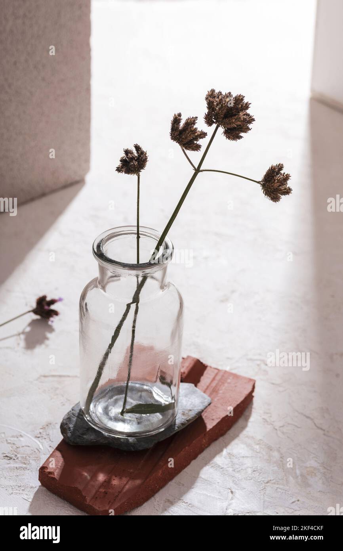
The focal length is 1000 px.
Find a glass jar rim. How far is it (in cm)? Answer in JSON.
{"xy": [130, 266], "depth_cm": 66.5}
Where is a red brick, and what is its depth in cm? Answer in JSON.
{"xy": [146, 467], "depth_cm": 73.6}
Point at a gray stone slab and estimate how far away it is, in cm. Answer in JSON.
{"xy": [97, 437], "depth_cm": 74.1}
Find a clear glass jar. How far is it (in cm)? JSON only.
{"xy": [131, 336], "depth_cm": 70.4}
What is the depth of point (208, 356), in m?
0.891
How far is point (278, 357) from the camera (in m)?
0.892
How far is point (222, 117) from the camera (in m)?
0.629
